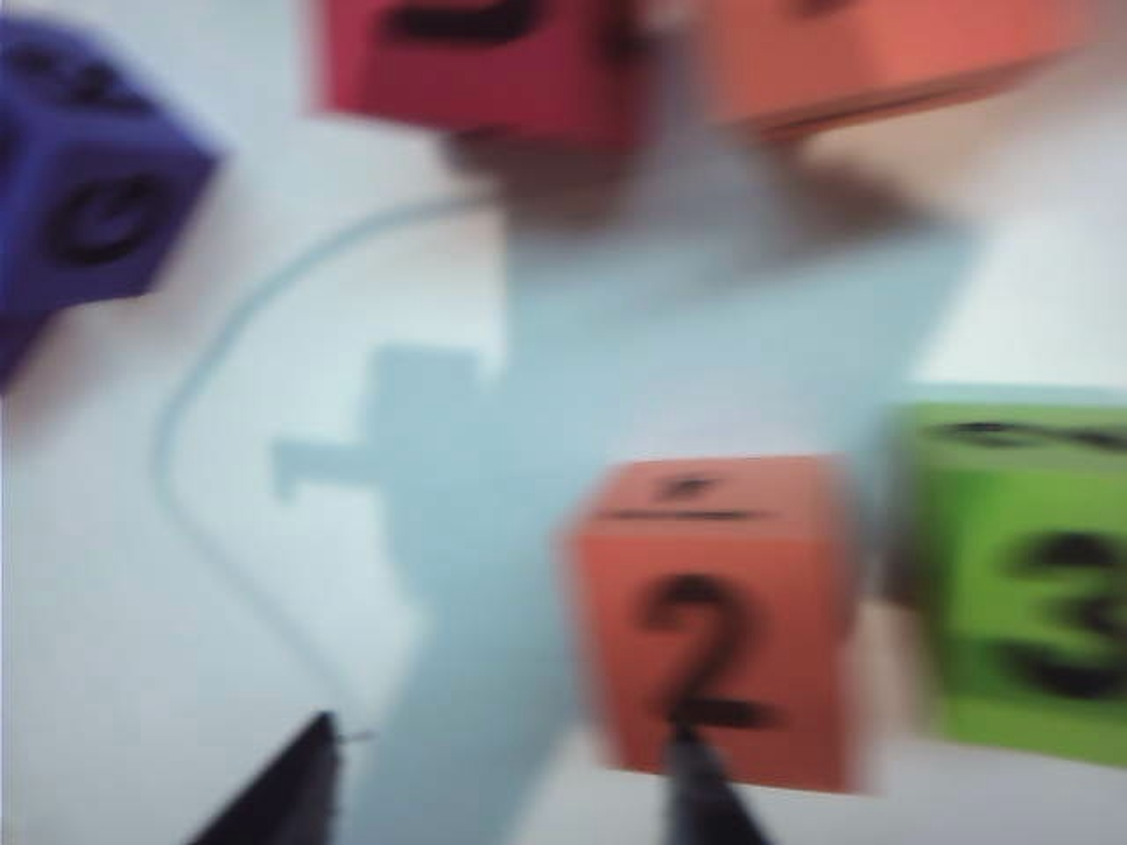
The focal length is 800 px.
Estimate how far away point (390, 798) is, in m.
0.248
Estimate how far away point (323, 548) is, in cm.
23.1
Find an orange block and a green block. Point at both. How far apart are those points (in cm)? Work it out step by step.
Orange block: pixel (710, 562), depth ≈ 14.3 cm
Green block: pixel (1018, 484), depth ≈ 12.7 cm
Offset across the image ≈ 4.8 cm
Depth offset = 14.3 − 12.7 = 1.6 cm
Total distance = √(offset across the image² + depth offset²) = √(4.8² + 1.6²) = 5.1 cm
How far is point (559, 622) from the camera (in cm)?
21.5
